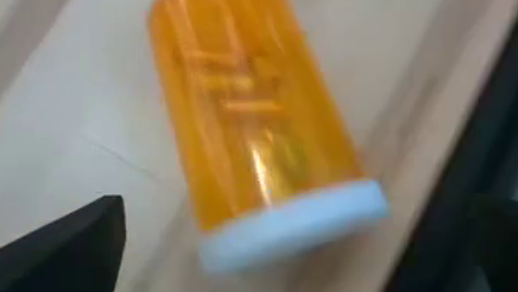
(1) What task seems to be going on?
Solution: Possibly reaching for a pill bottle.
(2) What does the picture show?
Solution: A blurry close-up of a translucent orange bottle with a pale blue-white cap on a light surface, with dark gripper parts at the edges.
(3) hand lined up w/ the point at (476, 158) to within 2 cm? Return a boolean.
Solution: False
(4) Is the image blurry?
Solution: Yes, it's blurry.
